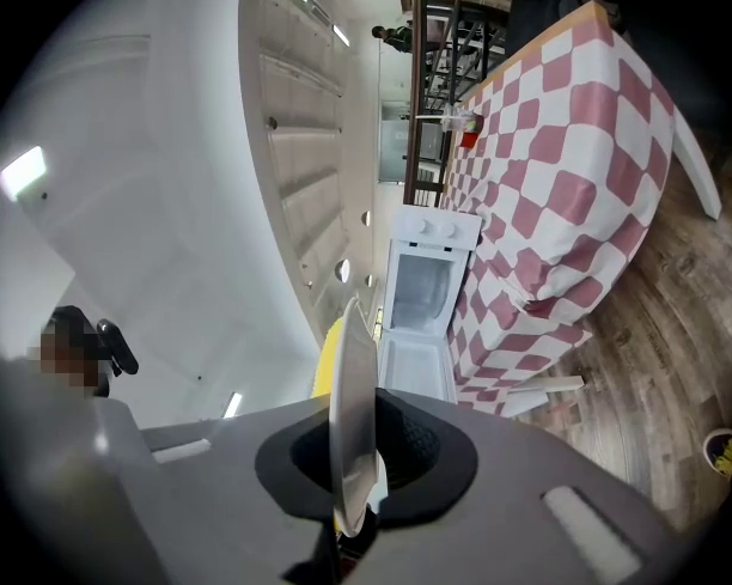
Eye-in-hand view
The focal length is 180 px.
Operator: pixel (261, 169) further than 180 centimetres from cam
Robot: Nope
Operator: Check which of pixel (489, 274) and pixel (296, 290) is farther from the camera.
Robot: Pixel (296, 290)
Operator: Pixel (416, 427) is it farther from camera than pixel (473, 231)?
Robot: Nope
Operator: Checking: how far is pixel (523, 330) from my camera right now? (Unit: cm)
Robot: 28.5 centimetres
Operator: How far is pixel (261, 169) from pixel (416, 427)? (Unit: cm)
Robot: 174.2 centimetres
